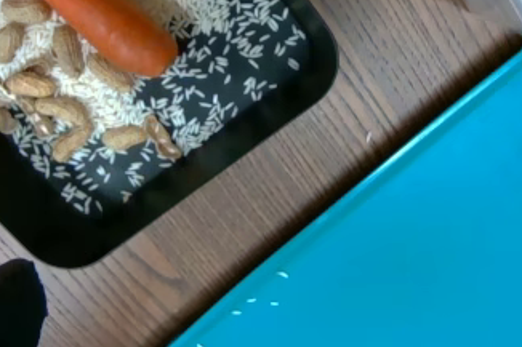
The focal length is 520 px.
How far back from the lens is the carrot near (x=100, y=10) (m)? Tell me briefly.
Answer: Estimated at 0.246 metres.
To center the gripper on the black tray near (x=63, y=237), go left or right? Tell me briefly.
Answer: Left, judging by the image.
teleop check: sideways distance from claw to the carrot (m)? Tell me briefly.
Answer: Roughly 0.090 metres to the left for the carrot.
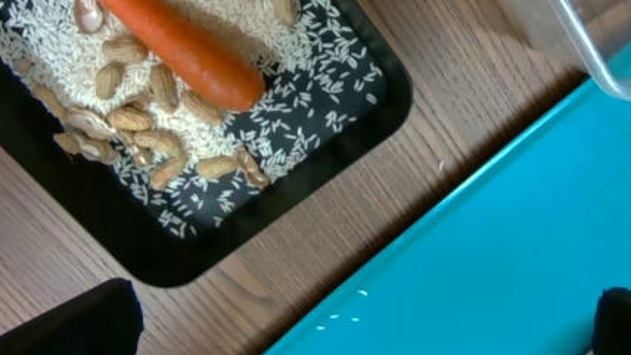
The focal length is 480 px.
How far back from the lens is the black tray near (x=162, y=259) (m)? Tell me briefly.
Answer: Estimated at 0.284 metres.
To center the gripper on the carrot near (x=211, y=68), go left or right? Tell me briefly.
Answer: Left, judging by the image.
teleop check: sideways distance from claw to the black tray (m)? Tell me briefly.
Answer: Roughly 0.122 metres to the left for the black tray.
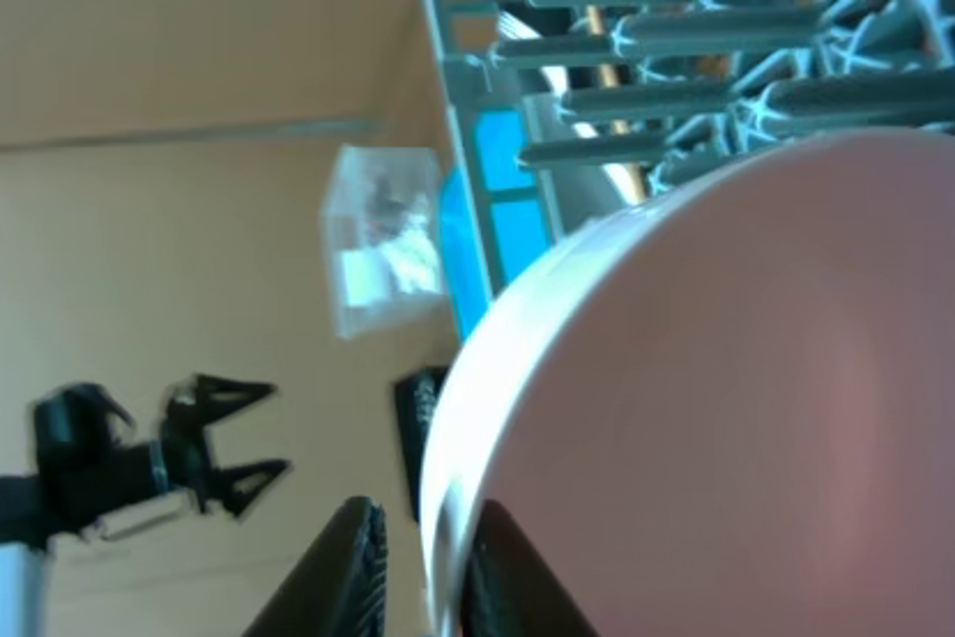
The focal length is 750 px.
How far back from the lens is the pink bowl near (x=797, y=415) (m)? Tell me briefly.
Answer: Estimated at 0.147 metres.
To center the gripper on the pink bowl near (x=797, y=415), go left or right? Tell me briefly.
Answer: Right, judging by the image.
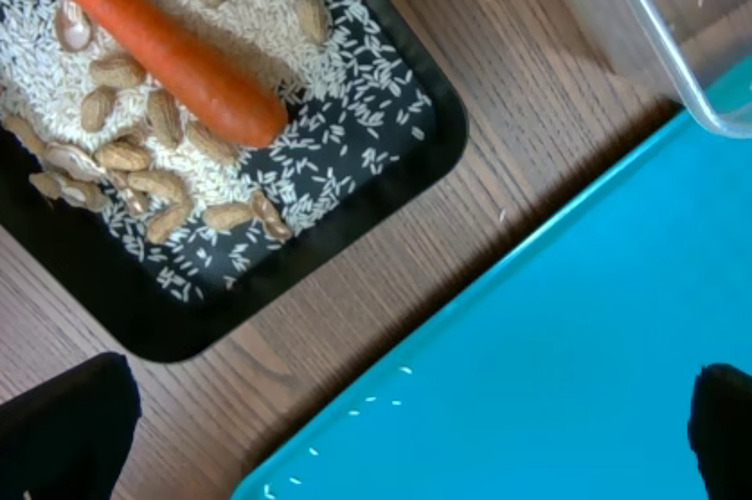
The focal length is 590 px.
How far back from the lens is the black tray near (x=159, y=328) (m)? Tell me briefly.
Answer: Estimated at 0.282 metres.
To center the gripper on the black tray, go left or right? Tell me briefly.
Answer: Left, judging by the image.
